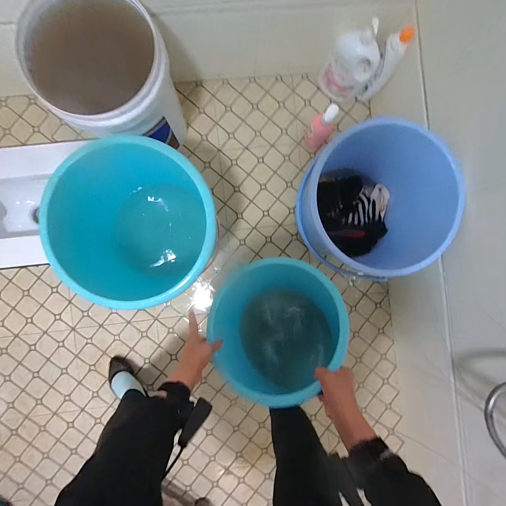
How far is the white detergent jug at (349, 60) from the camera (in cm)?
80.2
